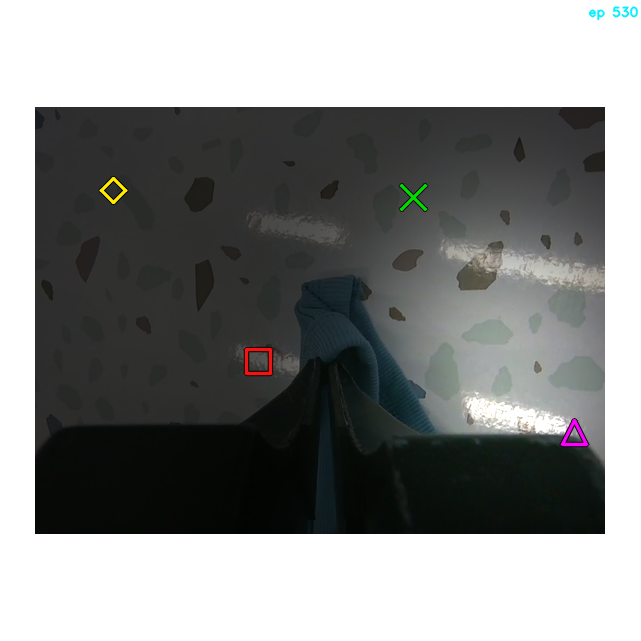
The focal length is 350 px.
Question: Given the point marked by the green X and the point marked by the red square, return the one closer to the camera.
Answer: The point marked by the green X

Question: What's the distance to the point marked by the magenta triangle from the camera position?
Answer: 15.6 centimetres

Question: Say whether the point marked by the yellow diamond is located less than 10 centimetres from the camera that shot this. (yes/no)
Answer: No

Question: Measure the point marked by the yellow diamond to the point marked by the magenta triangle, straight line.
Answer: 25.8 centimetres

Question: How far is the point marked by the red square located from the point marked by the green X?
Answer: 11.0 centimetres

